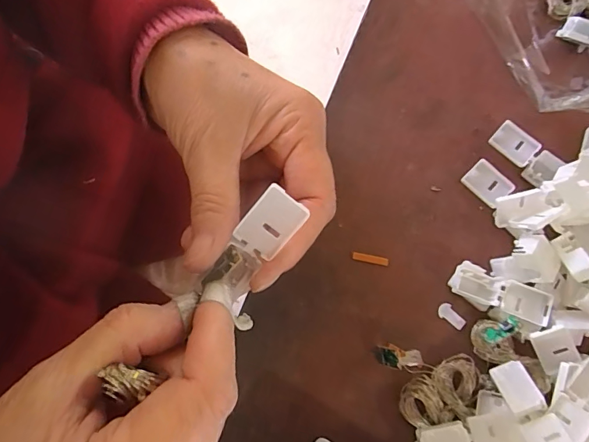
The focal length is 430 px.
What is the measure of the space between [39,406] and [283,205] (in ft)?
0.343

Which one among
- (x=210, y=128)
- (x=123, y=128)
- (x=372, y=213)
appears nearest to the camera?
(x=210, y=128)

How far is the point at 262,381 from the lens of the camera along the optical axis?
0.238 metres

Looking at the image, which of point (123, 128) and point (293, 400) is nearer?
point (293, 400)

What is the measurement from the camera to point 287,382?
0.788 feet

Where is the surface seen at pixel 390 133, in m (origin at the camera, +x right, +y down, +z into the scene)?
(0.063, -0.057, 0.278)

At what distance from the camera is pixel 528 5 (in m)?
0.301

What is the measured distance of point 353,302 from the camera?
0.839ft

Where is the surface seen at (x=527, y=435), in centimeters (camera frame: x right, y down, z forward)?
(11.8, 10.9, 21.5)

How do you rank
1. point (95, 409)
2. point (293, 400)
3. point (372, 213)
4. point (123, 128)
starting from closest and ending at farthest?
point (95, 409) → point (293, 400) → point (372, 213) → point (123, 128)

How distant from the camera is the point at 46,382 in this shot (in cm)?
13.9

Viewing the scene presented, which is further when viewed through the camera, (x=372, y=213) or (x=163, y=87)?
(x=372, y=213)

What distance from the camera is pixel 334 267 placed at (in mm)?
257

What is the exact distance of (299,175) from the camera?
0.586ft

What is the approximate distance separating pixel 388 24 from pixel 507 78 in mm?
89

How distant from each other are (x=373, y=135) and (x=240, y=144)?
123mm

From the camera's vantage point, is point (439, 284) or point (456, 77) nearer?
point (439, 284)

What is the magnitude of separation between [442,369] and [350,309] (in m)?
0.061

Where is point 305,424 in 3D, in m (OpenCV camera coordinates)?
(0.006, 0.114, 0.237)

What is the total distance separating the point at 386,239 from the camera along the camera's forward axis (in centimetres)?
26.2

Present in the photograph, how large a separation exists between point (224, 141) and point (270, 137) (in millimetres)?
20

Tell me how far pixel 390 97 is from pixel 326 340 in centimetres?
16.2

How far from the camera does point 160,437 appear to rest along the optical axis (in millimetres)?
122
